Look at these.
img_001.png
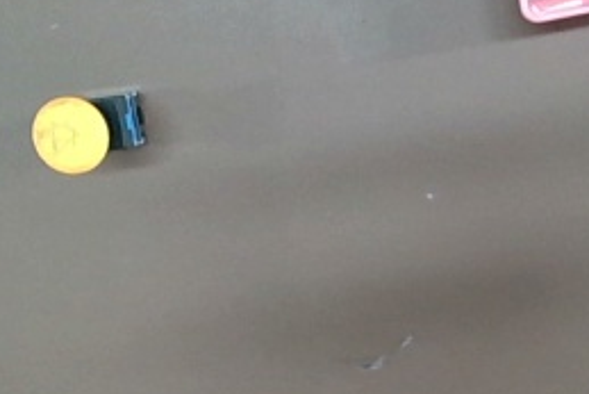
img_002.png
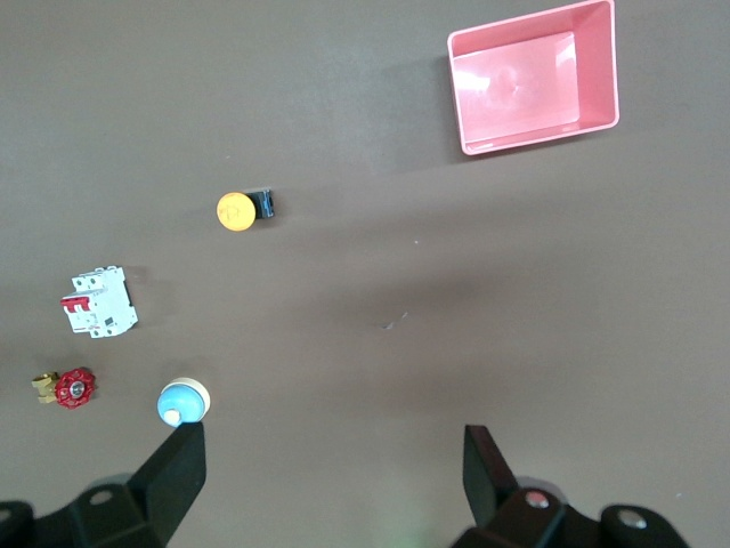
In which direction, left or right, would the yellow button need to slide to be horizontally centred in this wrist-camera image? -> right
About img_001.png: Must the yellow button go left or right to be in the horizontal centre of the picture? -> right
